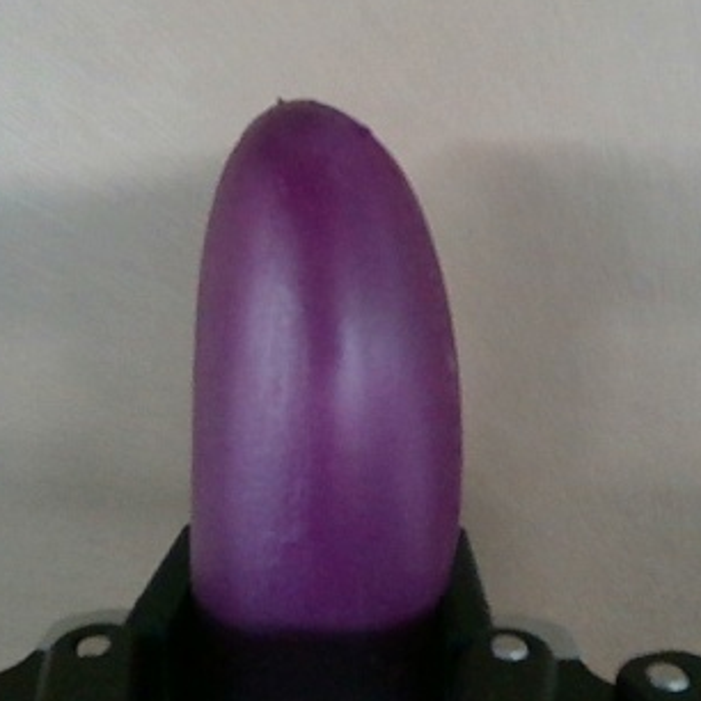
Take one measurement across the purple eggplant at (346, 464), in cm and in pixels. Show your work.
Real size: about 3.8 cm
Edge pixels: (192, 454), (459, 473)
Size in pixels = sqrt((459 - 192)^2 + (473 - 454)^2) = 268 px
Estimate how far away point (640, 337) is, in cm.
18.3
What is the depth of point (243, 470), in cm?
11.8
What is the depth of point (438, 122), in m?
0.181
